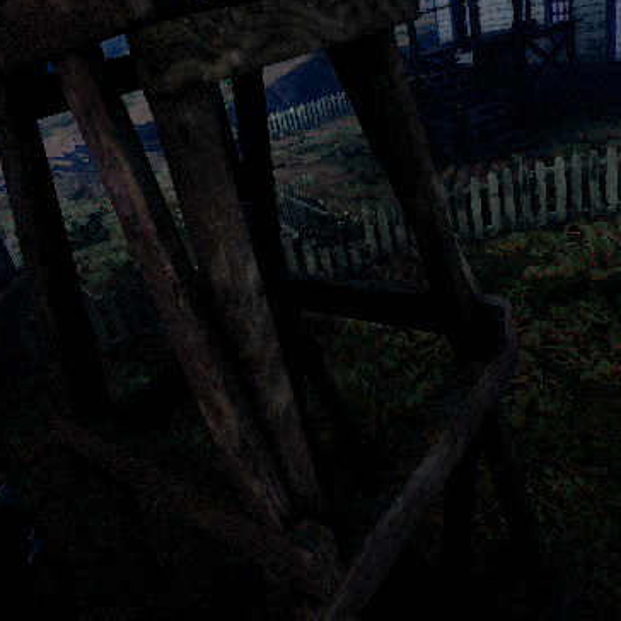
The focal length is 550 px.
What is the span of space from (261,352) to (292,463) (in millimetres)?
326

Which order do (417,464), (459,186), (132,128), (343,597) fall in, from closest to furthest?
(132,128)
(343,597)
(417,464)
(459,186)

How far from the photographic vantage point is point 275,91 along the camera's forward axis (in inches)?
967

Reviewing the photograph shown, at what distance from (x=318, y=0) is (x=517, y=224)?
8.07 m

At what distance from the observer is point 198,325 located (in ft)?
4.38

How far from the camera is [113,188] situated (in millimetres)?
1298

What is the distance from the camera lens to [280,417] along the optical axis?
1439mm

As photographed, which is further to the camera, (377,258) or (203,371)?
(377,258)

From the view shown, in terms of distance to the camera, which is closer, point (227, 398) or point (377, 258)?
point (227, 398)

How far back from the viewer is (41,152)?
1.79m

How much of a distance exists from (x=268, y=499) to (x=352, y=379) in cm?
451

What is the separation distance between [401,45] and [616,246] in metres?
23.9

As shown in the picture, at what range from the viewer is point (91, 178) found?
2093cm

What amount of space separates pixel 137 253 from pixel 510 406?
472 cm

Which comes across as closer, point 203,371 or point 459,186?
point 203,371

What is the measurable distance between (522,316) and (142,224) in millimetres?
5868

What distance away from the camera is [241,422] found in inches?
54.9

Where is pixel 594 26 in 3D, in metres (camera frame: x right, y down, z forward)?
(7.38, -7.44, 14.33)

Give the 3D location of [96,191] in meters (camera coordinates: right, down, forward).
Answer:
(-7.70, -4.24, 18.91)

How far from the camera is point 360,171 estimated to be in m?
14.0

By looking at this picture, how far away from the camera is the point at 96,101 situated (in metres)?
1.21

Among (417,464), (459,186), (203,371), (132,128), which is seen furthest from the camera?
(459,186)

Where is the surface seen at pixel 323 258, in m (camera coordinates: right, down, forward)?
(0.17, -0.81, 8.39)
